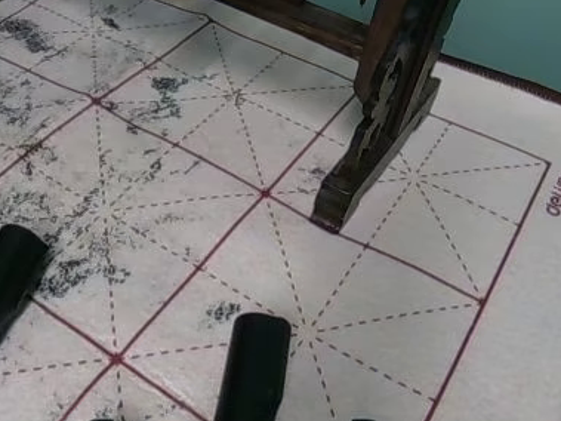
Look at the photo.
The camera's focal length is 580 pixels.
the black-capped marker seen at (246, 365) distance to camera (mm)	184
straight-line distance the surface at (542, 5) to the surface at (116, 317) (mm)	258
3D dist the surface at (76, 51) to the black-capped marker seen at (246, 365) (mm)	213
measured distance the surface at (126, 24) to the surface at (317, 122) (mm)	131
the surface at (321, 11) depth (from camera) (mm)	250
the surface at (126, 24) depth from viewpoint (mm)	335
farther from camera (the surface at (116, 317) vs the surface at (76, 51))	surface at (76, 51)
the surface at (321, 11)–the surface at (227, 113) distance (mm)	69
